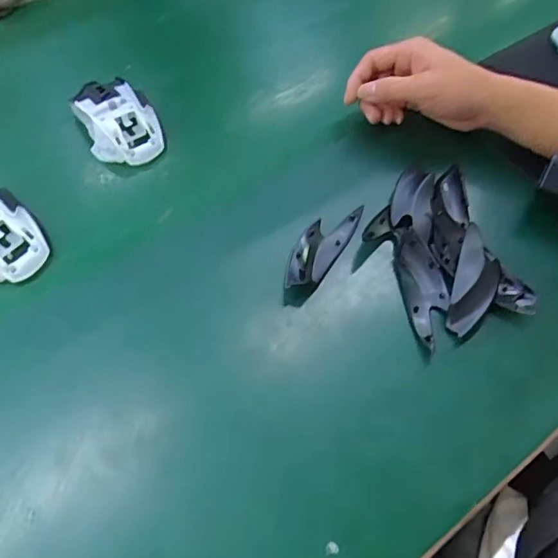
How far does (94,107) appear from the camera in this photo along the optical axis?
1.490 feet

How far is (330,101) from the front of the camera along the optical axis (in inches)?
42.13

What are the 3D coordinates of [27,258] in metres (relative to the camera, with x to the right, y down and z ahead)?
(-0.195, -0.016, 0.393)

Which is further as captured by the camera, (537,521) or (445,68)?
(445,68)

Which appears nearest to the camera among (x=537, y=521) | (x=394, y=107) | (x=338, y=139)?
(x=537, y=521)

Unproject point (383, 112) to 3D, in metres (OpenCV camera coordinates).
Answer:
(0.098, -0.157, 0.477)

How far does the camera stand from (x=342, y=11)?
0.638 metres

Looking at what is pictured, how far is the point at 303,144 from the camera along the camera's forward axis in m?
1.217

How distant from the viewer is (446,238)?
417 mm

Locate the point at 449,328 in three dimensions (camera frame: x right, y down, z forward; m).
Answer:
(0.128, 0.038, 0.382)

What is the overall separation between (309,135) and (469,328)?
2.965ft

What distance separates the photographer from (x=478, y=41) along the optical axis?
905 mm

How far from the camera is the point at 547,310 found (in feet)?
1.309

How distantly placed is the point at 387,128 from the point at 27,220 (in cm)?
33.4

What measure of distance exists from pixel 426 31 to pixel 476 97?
44.2 cm

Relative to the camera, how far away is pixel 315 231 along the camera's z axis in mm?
415

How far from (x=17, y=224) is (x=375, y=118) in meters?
0.330

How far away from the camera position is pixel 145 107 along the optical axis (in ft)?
1.531

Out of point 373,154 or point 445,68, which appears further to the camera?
point 373,154

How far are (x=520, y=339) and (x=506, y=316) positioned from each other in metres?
0.020

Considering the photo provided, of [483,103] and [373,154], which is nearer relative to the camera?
[483,103]

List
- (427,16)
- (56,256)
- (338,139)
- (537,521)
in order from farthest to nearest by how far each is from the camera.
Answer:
(427,16) → (338,139) → (56,256) → (537,521)

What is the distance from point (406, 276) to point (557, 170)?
15.7 cm
